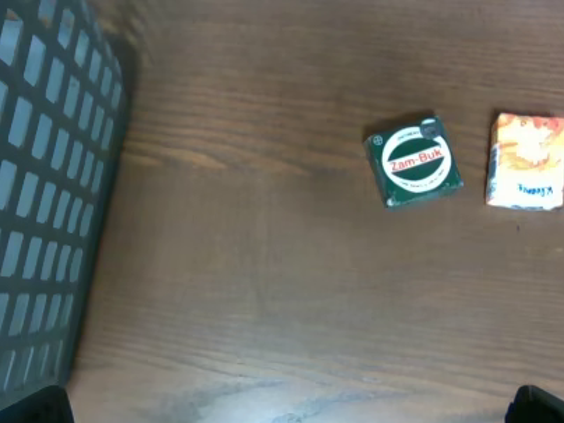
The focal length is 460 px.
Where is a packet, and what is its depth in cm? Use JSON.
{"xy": [525, 182], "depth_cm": 36.2}
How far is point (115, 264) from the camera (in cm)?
40.3
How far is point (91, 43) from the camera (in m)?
0.31
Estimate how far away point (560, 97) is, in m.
0.40
